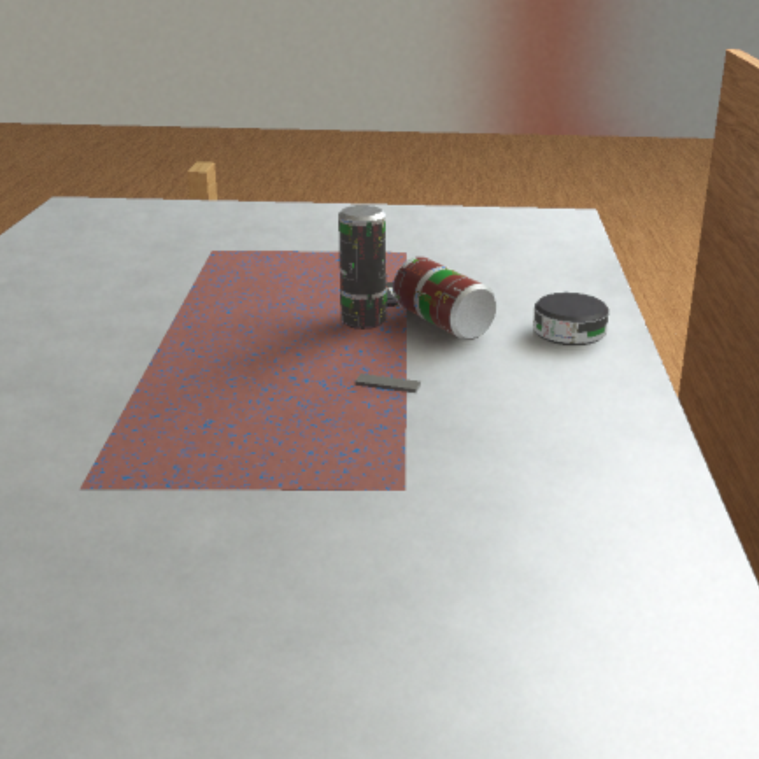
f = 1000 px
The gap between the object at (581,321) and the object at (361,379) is 182 mm.
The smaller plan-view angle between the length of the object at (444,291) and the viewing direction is 33°.
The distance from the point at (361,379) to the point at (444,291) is 157 mm.
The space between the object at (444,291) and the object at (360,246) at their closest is 15 mm.
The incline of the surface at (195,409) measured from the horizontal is 0°.
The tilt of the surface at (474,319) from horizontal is 90°.
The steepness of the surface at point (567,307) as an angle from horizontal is 1°.
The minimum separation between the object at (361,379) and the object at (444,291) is 108 mm.
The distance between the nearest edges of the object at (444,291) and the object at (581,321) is 44 mm.
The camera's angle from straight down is 64°.
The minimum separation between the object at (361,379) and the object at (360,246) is 125 mm.
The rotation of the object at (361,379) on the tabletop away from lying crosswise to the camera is 17°.
